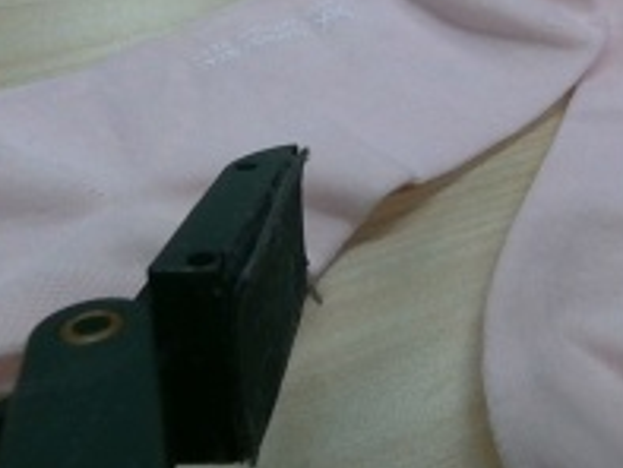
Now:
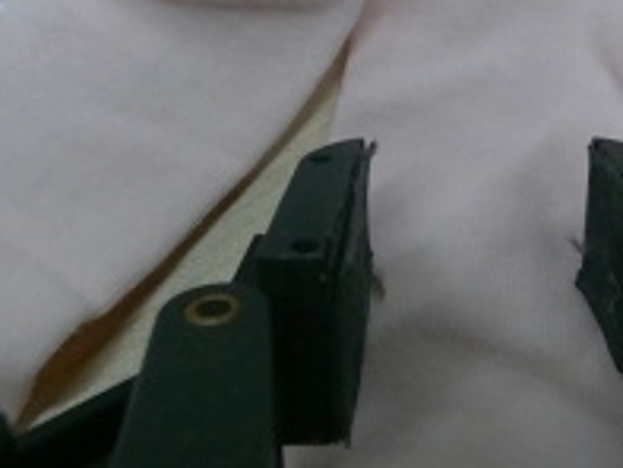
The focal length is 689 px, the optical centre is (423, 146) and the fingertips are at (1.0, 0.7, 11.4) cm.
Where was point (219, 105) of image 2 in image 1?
[497, 91]
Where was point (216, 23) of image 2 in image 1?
[496, 46]
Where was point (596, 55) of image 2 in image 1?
out of view
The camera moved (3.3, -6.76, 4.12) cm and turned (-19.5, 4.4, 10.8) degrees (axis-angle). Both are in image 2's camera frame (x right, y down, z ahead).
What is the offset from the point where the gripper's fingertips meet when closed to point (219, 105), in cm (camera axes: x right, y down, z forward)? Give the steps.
Same point in image 1: (497, 91)
Lens distortion: small
Corrected for the turn = (497, 91) rotated by (19.5, -4.4, -10.8) degrees = (412, -169)
Parallax in y = -169 - 105 = -274 px
Pixels from centre = -169 - 146 = -315 px
Depth = (focal length * move down - pixels from centre * move ahead) / parallax = (689 * (-6.76) - (-315) * 4.12) / (-274) = (-4657.64 - (-1297.8)) / (-274) = -3359.84 / (-274) = 12.3 cm
Right of the camera = (x - centre x) * depth / focal length = (219 - 423) * 12.3 / 689 = -3.6 cm
Down from the camera = (y - centre y) * depth / focal length = (105 - 146) * 12.3 / 689 = -0.7 cm
From the fingertips = (right, down, depth) - fingertips = (-3.6, -0.7, 12.3) - (1.0, 0.7, 11.4) = (-4.6, -1.4, 0.9) cm
Between the fingers? maybe
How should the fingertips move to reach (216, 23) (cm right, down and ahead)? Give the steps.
Same point in image 1: (496, 46)
Lens distortion: small
Corrected for the turn = (496, 46) rotated by (19.5, -4.4, -10.8) degrees = (402, -223)
Parallax in y = -223 - 23 = -246 px
Pixels from centre = -223 - 146 = -369 px
Depth = (focal length * move down - pixels from centre * move ahead) / parallax = (689 * (-6.76) - (-369) * 4.12) / (-246) = (-4657.64 - (-1520.28)) / (-246) = -3137.36 / (-246) = 12.8 cm
Right of the camera = (x - centre x) * depth / focal length = (216 - 423) * 12.8 / 689 = -3.8 cm
Down from the camera = (y - centre y) * depth / focal length = (23 - 146) * 12.8 / 689 = -2.3 cm
From the fingertips = (right, down, depth) - fingertips = (-3.8, -2.3, 12.8) - (1.0, 0.7, 11.4) = (-4.8, -3.0, 1.4) cm
Between the fingers? no
